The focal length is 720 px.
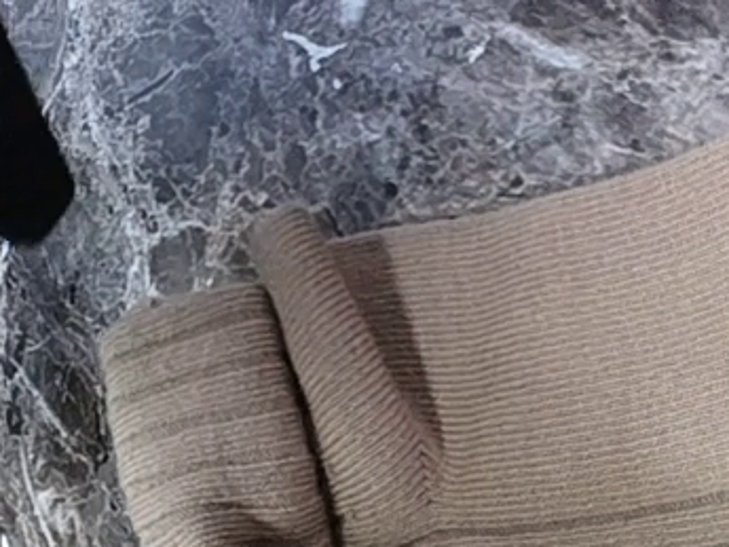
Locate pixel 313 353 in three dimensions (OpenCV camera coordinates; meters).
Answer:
(-0.007, 0.012, 0.107)

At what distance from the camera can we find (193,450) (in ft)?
0.334

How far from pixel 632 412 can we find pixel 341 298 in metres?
0.046

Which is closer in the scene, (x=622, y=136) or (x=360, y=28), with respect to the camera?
(x=622, y=136)

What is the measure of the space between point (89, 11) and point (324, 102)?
108 mm

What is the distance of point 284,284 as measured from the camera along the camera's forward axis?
0.112m

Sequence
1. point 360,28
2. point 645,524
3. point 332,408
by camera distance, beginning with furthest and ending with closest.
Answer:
point 360,28
point 332,408
point 645,524

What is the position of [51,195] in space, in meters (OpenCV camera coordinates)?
(-0.042, -0.010, 0.090)

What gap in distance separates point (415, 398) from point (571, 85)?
0.051 metres

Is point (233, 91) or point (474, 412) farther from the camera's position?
point (233, 91)

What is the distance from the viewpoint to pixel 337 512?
0.336 feet

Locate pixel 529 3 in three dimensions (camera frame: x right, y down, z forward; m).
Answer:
(0.028, -0.043, 0.110)

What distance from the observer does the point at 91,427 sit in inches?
5.83

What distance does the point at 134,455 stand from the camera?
0.108 meters

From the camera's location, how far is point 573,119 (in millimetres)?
102

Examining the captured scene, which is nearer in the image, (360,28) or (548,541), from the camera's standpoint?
(548,541)

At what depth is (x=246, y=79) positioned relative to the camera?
0.145m

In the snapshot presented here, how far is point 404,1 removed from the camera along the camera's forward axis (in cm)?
12.5

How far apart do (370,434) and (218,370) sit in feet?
0.081

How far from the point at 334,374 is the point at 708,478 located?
0.177ft

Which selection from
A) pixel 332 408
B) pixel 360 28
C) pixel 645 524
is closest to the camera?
pixel 645 524

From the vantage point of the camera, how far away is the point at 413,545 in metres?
0.099

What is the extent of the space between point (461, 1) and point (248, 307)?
6.3cm
